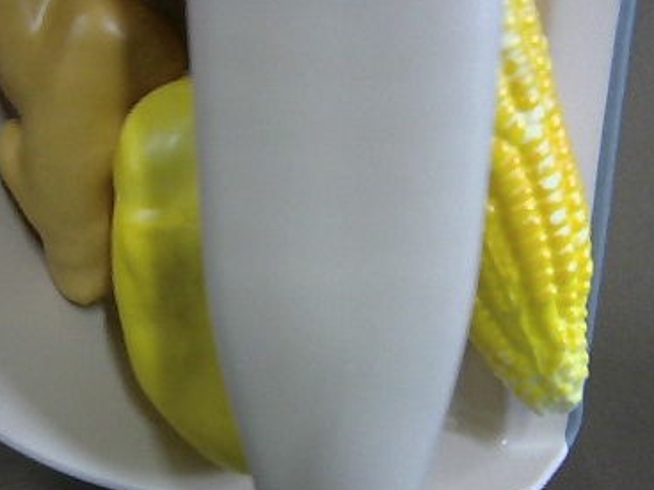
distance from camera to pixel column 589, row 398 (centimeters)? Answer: roughly 22.3 cm
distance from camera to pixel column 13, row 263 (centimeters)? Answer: roughly 21.1 cm
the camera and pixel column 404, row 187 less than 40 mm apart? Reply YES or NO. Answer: NO
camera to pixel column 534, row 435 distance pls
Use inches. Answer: roughly 8.5 in
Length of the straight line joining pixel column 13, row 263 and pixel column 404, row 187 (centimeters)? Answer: roughly 15.0 cm
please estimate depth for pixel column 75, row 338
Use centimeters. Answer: roughly 21.3 cm
